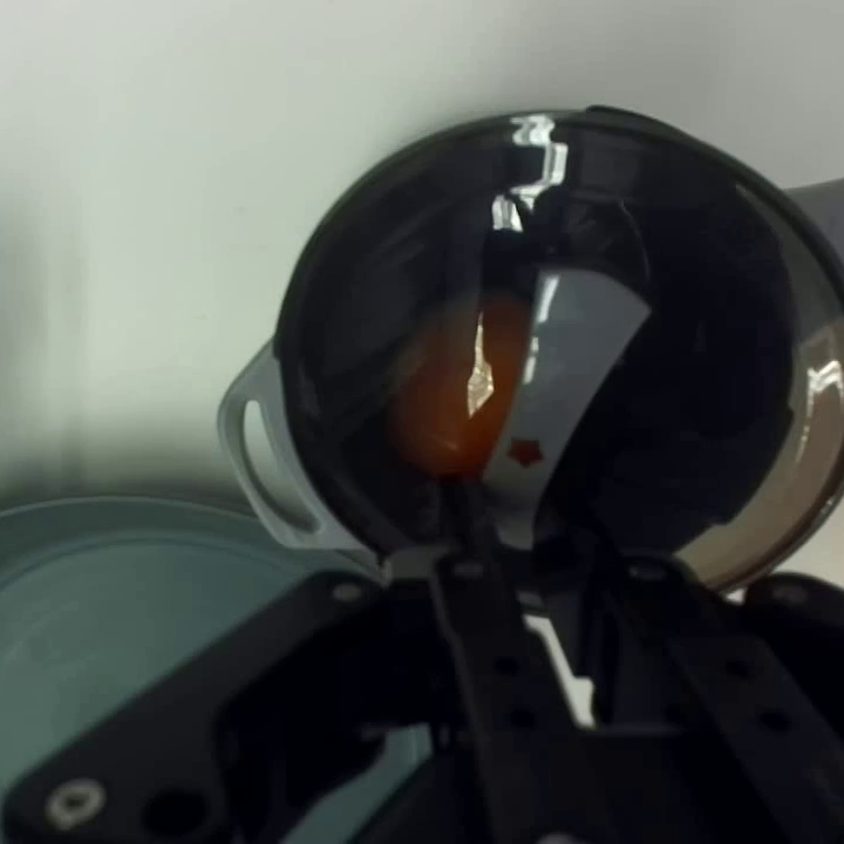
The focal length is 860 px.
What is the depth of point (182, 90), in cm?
24.6
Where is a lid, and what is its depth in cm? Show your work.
Location: (569, 314)
Opposite edges: (559, 522), (598, 109)
Apparent span = sqrt((598 - 559)^2 + (522 - 109)^2) = 415 px
Actual span ≈ 7.3 cm
Depth = focal length * actual span / apparent span = 860 * 7.3 / 415 = 15.1 cm
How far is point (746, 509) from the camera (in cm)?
16.9
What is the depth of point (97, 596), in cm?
30.7
